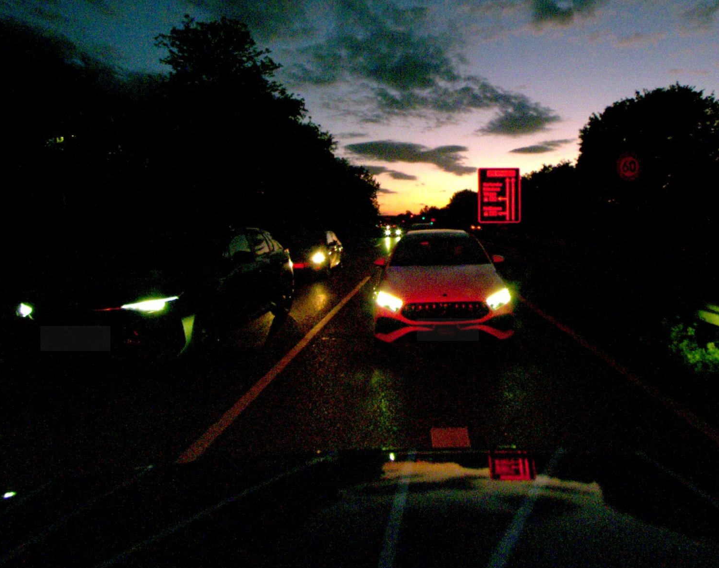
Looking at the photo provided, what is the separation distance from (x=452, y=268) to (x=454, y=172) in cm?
2014

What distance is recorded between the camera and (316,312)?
29.6 ft

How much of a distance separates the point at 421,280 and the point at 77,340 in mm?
3740

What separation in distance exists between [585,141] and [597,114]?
2553mm

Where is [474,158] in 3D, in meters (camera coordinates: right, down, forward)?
(6.79, -7.36, 24.60)

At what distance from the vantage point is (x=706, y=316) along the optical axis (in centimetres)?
415

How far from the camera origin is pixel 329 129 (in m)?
60.7

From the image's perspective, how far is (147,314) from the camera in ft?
15.4

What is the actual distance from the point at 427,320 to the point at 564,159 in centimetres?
5628

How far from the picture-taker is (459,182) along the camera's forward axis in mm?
25247

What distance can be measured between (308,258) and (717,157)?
2723 centimetres

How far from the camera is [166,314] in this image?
15.3 ft

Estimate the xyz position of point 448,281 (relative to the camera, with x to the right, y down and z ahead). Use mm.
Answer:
(1186, -23, 5698)

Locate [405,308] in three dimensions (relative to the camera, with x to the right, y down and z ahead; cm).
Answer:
(54, 28, 509)

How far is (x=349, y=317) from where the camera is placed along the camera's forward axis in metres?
8.25

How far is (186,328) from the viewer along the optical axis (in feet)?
16.4

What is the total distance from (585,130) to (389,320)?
129ft

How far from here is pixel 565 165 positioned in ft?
165
